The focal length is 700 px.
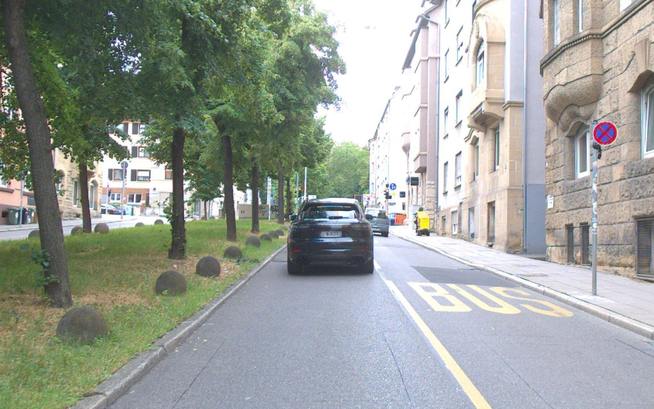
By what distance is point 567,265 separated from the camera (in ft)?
61.2

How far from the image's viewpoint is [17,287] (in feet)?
32.6

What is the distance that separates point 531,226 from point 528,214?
0.45 m

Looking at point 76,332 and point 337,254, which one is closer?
point 76,332

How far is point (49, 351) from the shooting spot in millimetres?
6509

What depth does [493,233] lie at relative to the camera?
29386 millimetres

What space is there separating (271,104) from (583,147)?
344 inches

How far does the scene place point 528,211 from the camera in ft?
85.4

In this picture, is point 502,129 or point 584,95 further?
point 502,129

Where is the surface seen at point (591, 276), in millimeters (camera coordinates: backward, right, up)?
(-15207, 5784, -1509)

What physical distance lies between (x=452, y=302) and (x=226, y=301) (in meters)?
3.64

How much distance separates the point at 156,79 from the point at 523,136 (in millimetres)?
16237

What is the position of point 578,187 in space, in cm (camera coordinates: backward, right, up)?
(-1841, 667, 44)

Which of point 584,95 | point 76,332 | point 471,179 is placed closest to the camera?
point 76,332

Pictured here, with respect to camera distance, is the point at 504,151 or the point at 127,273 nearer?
the point at 127,273

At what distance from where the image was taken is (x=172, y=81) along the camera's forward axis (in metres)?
13.0

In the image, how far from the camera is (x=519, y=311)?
10.6 m

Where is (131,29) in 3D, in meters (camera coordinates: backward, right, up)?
(-12.69, -3.49, 2.97)

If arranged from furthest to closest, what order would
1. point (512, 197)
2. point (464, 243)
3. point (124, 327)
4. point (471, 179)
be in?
1. point (471, 179)
2. point (464, 243)
3. point (512, 197)
4. point (124, 327)

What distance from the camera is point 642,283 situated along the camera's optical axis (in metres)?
13.8

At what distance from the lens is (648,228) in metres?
14.9

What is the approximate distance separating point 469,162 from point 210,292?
2475 cm

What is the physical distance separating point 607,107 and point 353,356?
12.0m
